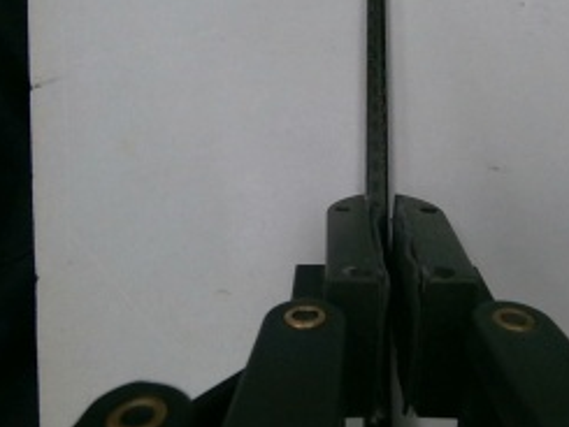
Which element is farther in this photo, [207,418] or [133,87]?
[133,87]

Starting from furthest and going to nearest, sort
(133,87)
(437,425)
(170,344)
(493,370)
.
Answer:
(133,87) → (170,344) → (437,425) → (493,370)

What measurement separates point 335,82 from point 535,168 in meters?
0.052

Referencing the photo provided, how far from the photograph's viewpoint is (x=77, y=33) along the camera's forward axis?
0.447 feet

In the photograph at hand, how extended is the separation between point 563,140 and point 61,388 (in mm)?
123

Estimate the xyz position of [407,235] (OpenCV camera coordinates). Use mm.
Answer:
(21, 4, 83)

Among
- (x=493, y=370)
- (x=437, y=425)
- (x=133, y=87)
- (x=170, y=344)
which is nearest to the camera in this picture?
(x=493, y=370)

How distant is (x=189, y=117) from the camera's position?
125 mm

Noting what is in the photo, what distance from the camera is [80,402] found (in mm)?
107

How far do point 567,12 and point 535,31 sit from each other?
0.43 inches

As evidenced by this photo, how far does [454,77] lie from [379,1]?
29 mm

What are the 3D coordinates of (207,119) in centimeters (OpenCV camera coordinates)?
(-1.8, -2.3, 12.4)

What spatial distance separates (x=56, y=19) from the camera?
138 mm

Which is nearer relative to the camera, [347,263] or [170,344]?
[347,263]

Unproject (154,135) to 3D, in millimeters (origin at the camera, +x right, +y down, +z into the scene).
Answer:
(-31, -19, 125)

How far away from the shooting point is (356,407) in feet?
0.241

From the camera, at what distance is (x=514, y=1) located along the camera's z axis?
126 mm

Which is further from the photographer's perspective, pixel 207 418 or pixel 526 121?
pixel 526 121

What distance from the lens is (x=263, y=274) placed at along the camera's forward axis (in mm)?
111

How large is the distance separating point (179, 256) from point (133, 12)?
0.227 feet

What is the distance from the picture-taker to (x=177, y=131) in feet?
0.407

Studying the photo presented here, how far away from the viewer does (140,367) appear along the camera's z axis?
0.354 feet

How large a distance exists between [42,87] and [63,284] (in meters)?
0.052
